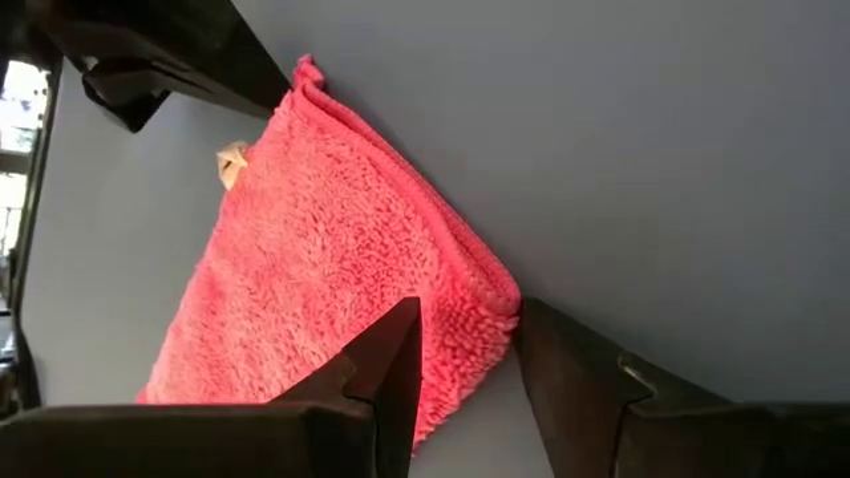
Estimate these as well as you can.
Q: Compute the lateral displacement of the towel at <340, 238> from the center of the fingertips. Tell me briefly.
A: That's 3.9 cm left.
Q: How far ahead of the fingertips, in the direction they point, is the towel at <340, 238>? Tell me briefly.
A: Still 3.4 cm.
